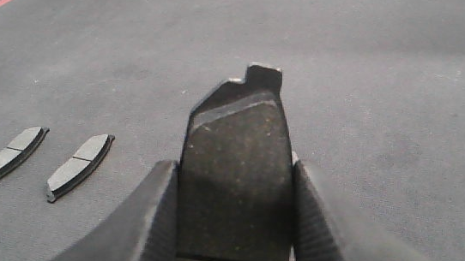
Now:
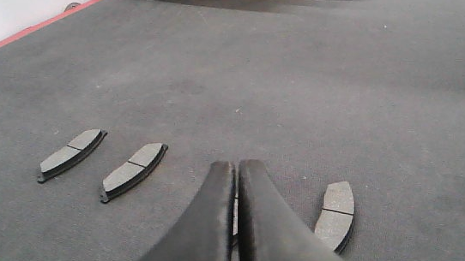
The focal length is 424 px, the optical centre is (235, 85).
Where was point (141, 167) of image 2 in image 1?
[88, 161]
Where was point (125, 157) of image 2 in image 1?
[70, 153]
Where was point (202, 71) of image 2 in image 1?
[145, 54]
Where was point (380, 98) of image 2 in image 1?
[323, 65]
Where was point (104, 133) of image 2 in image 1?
[45, 130]
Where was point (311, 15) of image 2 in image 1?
out of view
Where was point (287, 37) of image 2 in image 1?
[230, 11]
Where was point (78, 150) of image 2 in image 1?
[19, 151]
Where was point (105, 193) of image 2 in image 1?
[51, 193]
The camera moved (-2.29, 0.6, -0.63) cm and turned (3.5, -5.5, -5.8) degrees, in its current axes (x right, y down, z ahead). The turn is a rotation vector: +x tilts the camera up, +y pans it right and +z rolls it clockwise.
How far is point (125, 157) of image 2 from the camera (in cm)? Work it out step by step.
Match in image 1: (70, 153)
Lens distortion: small
Without the rotation = (70, 153) rotated by (-3.5, 5.5, 5.8) degrees = (107, 162)
Disparity in x = 107 − 125 = -18 px
Pixels from centre = 107 − 235 = -128 px
Depth = (focal length × move right − pixels from centre × move ahead) / disparity = (424 × (-2.29) − (-128) × (-0.63)) / (-18) = (-970.96 − 80.64) / (-18) = -1051.6 / (-18) = 58.4 cm
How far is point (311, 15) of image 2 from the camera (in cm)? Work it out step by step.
Match in image 1: out of view, so can't triangulate
Depth by eye ≈ 99.5 cm
